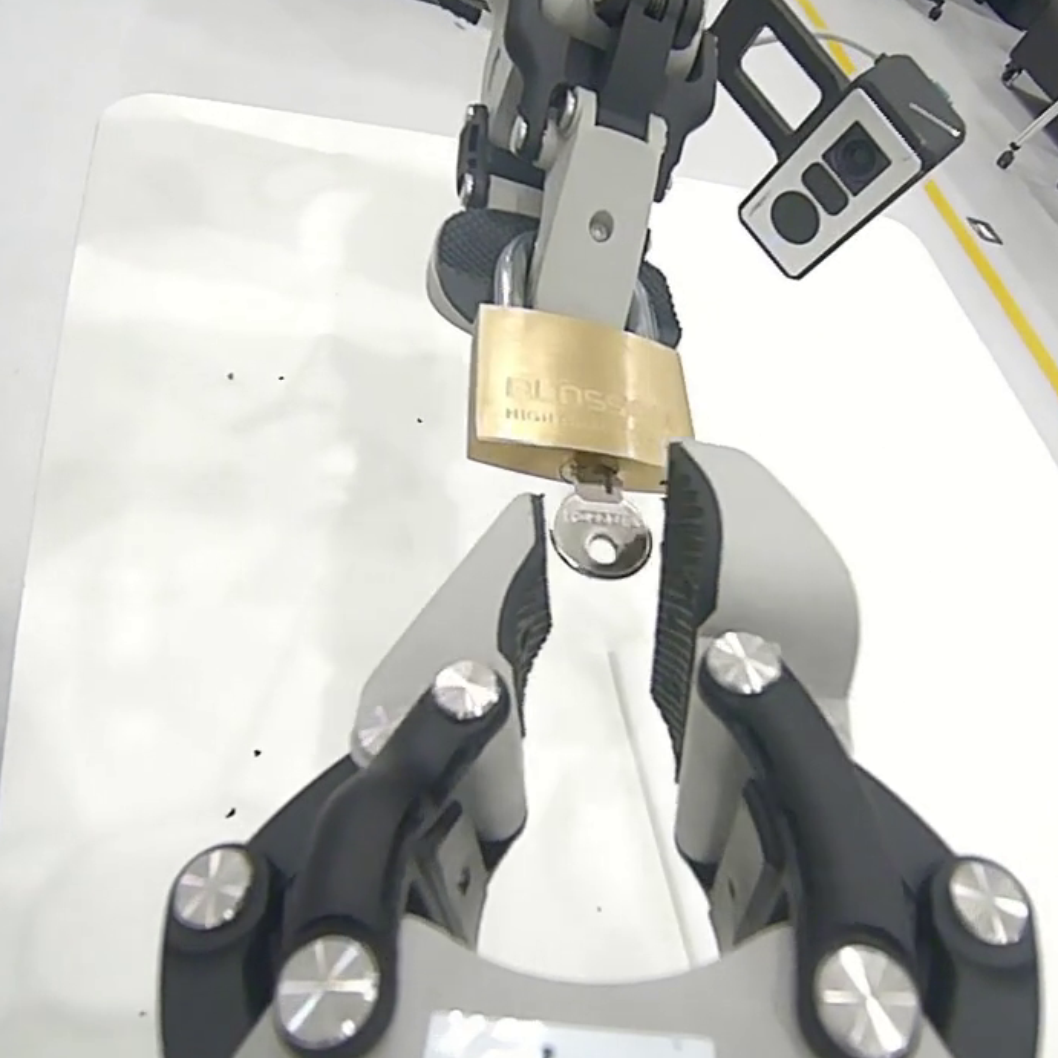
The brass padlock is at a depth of 14.6 cm.
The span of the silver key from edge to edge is 1.8 cm.
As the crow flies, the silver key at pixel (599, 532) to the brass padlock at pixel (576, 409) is 2.5 cm.
